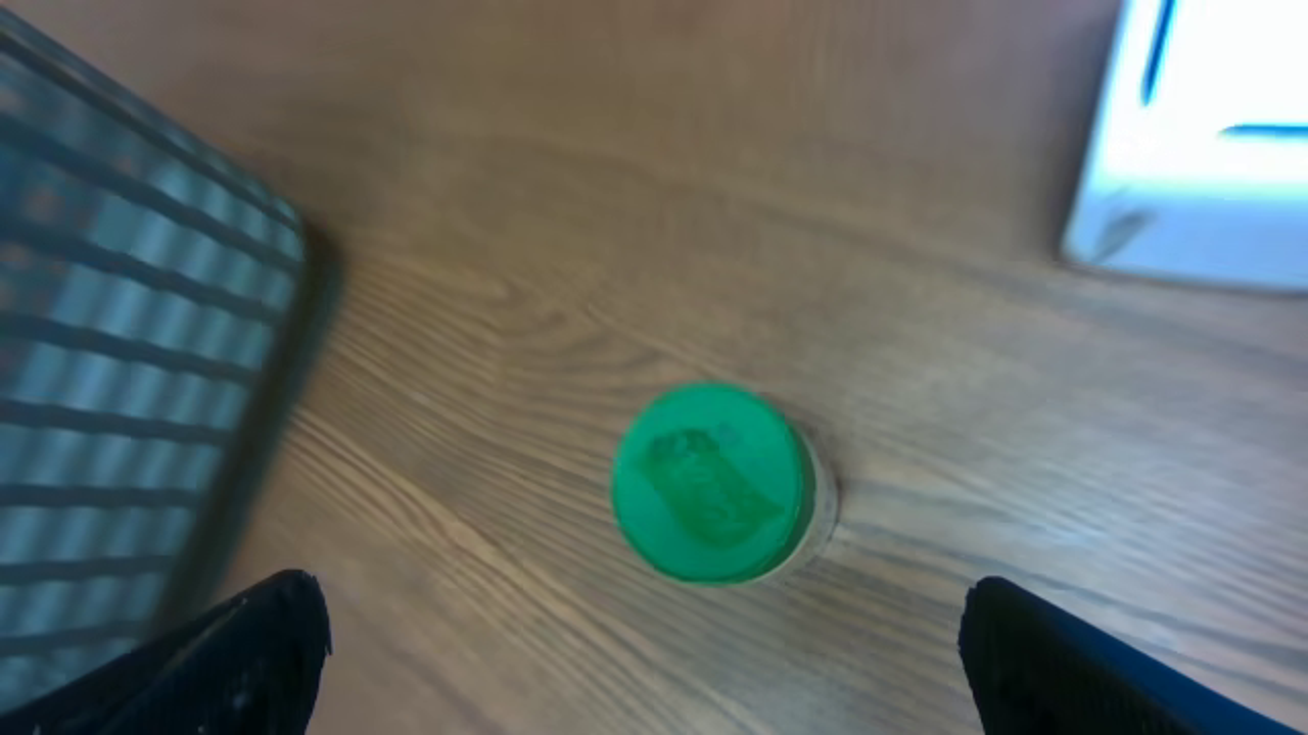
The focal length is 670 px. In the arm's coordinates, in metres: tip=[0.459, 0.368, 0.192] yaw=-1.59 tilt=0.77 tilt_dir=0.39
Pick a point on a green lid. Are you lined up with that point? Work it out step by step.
Green lid: at (710, 468)
Going straight down, the gripper lands at: (823, 567)
Offset right in the image ≈ -0.024 m
Offset up in the image ≈ 0.033 m
Image right, in the arm's axes = (cos(yaw), sin(yaw)) = (cos(-1.59), sin(-1.59)) = (-0.019, -1.000)
Image up, in the arm's axes = (-sin(yaw), cos(yaw)) = (1.000, -0.019)
Move = offset right × image right + offset up × image up = -0.024 × (-0.019, -1.000) + 0.033 × (1.000, -0.019) = (0.033, 0.023) m
New position = tip + move = (0.459, 0.368) + (0.033, 0.023) = (0.492, 0.391) m
Length of the move = √(0.033² + 0.023²) = 0.040 m
Lined up (within 0.02 m)? 0.040 ≥ 0.02, so no
